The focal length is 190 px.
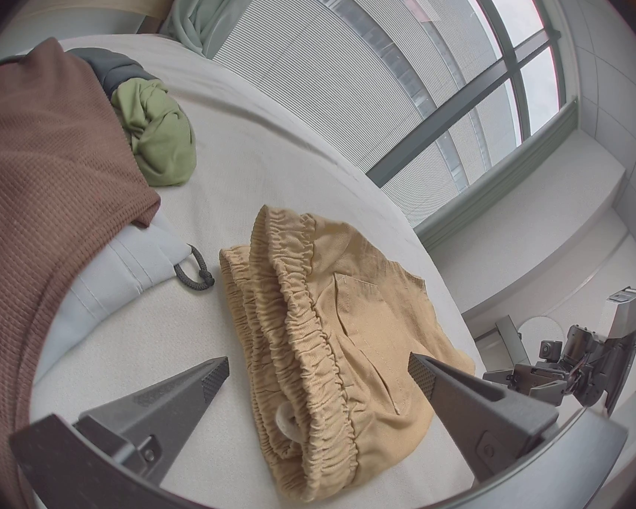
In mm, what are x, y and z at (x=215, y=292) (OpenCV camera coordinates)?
(-68, 25, 116)

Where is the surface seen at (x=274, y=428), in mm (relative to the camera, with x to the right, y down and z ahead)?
(-22, 89, 76)

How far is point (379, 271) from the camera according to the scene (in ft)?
0.846

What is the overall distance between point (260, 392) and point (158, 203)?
13.1 cm

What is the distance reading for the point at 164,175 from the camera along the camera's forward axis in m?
0.121

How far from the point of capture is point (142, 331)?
0.236 feet

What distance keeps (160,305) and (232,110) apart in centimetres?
39.6

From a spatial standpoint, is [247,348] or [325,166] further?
[325,166]

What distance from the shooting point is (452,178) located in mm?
1482

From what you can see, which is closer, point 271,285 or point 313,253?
point 271,285

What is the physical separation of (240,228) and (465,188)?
2.043m

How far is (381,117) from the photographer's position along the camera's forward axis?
1072 millimetres

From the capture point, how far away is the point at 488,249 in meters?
1.515

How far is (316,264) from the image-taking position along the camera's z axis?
0.120 meters

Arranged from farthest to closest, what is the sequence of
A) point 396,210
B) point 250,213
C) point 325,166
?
point 396,210
point 325,166
point 250,213

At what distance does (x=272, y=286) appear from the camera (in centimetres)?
9.2

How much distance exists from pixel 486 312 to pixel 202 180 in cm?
258.3

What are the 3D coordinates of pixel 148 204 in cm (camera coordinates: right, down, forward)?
(-10.2, -3.1, 9.1)

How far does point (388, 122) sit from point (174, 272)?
145.3 cm

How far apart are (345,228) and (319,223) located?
0.137 ft

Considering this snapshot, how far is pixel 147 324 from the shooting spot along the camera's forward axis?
0.250ft

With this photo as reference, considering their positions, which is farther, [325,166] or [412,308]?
[325,166]

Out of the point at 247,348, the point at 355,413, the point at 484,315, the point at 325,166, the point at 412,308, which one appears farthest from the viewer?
the point at 484,315
